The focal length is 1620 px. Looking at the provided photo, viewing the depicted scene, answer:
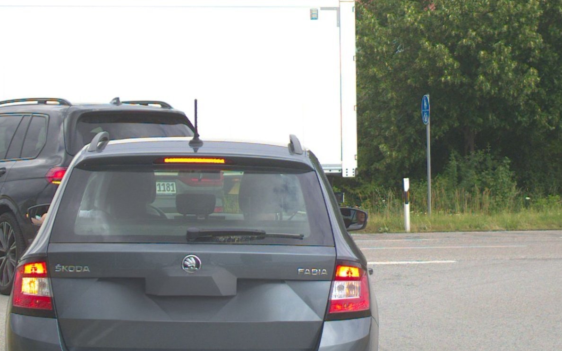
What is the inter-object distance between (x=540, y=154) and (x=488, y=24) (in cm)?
463

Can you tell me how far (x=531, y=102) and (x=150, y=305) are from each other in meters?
32.9

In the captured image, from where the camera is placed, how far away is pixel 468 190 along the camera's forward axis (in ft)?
128

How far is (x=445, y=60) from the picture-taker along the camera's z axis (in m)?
37.7

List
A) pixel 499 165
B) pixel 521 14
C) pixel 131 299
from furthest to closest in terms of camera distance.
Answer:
pixel 499 165 > pixel 521 14 > pixel 131 299

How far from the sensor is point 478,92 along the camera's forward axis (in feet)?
125

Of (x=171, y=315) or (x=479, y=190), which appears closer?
(x=171, y=315)

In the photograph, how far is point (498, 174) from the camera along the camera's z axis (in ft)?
128

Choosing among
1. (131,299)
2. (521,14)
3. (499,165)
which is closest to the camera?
(131,299)

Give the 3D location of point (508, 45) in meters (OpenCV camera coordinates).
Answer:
(5.24, -2.98, 37.26)

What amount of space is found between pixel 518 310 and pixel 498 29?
24247 mm

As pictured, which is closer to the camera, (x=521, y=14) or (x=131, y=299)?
(x=131, y=299)

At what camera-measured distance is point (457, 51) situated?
122 ft

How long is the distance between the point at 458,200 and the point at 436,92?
8.62 ft

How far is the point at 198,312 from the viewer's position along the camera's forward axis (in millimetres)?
6646

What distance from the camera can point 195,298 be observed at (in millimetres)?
6507

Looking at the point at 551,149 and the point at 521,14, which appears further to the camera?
the point at 551,149

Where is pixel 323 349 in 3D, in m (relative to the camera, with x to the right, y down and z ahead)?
(0.17, 0.70, 6.52)

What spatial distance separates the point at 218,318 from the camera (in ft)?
21.7

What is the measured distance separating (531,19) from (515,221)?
24.1 ft

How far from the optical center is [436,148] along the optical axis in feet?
129

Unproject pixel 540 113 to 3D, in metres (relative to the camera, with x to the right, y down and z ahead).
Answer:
(6.24, -1.48, 38.90)

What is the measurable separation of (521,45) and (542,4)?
1056 millimetres
